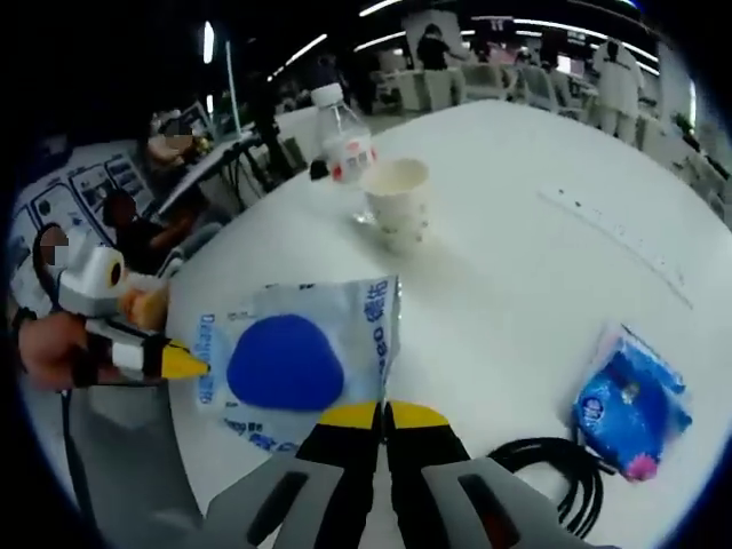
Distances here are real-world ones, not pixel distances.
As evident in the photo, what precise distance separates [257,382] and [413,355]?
5.06 inches

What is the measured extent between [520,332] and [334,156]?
0.806 ft

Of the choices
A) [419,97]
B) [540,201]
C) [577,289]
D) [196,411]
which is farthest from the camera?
[419,97]

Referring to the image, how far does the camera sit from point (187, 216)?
117.9 centimetres

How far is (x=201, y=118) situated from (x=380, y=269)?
442.9cm

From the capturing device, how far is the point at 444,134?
44.7 cm

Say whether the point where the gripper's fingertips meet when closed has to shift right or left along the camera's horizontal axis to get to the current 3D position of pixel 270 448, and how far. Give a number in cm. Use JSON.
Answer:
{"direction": "left", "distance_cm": 9.5}

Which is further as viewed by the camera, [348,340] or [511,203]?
[511,203]

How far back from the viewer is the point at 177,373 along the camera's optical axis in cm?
14.5

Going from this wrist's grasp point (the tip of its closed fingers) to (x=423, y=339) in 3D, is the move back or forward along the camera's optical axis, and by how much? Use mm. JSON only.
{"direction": "forward", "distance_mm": 60}

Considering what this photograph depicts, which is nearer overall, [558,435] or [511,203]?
[558,435]

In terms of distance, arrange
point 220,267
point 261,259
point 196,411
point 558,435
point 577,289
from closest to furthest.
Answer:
point 558,435
point 577,289
point 196,411
point 261,259
point 220,267

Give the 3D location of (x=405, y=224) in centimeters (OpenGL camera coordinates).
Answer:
(2.6, 5.7, -21.7)

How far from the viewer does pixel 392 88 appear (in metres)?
2.805

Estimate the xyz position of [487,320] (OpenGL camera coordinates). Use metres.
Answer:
(0.089, -0.027, -0.181)

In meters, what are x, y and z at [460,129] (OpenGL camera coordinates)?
(0.191, 0.362, -0.451)

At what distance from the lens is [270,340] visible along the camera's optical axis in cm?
18.7

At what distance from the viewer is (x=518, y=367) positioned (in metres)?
0.150

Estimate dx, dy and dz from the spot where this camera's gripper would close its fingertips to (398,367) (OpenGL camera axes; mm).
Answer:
(5, -6, -50)

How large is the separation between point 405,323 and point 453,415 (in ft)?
0.280

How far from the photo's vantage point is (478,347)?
0.170 metres

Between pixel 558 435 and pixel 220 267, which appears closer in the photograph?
pixel 558 435

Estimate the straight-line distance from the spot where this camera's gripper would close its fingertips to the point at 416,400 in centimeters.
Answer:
4.4

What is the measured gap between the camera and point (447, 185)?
310mm

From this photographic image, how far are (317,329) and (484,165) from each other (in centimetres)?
34.6

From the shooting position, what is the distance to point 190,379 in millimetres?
225

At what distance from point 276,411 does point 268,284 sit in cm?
16.7
